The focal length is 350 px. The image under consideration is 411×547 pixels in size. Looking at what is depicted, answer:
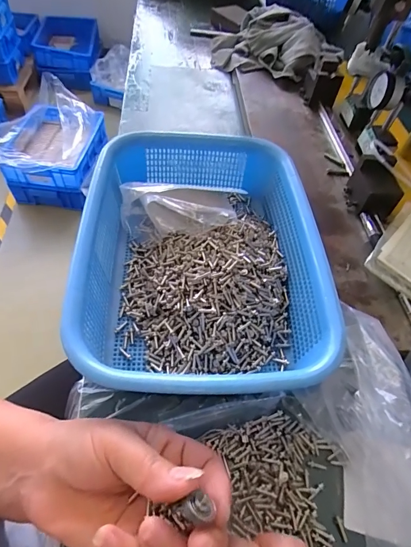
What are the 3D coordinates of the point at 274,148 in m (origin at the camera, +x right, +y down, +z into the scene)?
(0.077, -0.140, 0.392)

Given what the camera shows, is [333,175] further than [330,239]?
Yes

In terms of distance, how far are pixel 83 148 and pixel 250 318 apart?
4.196 feet

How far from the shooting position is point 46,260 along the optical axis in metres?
1.321

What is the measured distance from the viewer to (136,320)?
0.327 m

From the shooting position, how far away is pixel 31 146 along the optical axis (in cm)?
141.8

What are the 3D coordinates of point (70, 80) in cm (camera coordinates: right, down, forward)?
(-76.8, -110.6, 198.8)

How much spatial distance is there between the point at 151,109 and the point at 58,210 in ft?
3.298

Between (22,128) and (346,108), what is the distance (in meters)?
1.299

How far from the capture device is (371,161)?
0.408 m

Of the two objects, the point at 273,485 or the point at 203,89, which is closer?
the point at 273,485

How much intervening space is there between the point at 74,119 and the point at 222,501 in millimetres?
1483

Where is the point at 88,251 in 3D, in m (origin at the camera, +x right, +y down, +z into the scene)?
(-0.100, -0.019, 0.299)

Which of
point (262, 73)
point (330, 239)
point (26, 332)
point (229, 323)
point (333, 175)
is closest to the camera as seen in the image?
point (229, 323)

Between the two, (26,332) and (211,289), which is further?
(26,332)

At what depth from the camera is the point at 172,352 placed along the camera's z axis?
306 mm

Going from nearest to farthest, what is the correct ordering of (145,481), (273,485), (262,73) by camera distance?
(145,481)
(273,485)
(262,73)

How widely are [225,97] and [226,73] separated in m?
0.079

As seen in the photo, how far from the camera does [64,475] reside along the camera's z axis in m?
0.216

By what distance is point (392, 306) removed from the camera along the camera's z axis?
13.86 inches

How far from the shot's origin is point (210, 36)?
731 millimetres

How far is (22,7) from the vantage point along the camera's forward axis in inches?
77.34

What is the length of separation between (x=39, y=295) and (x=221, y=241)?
1060 millimetres
